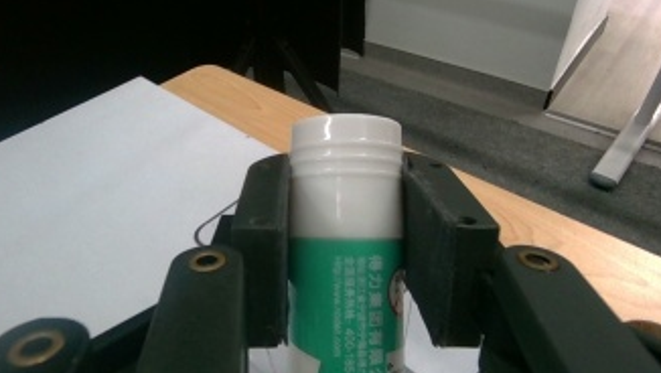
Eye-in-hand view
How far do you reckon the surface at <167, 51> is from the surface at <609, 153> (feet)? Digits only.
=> 4.2
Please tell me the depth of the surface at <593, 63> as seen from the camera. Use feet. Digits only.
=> 5.8
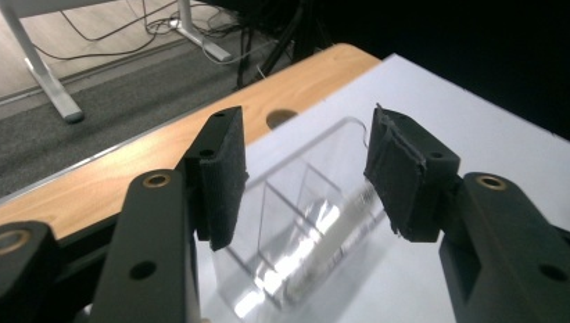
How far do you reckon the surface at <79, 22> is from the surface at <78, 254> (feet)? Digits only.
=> 6.8
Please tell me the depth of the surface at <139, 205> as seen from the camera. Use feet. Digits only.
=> 0.2
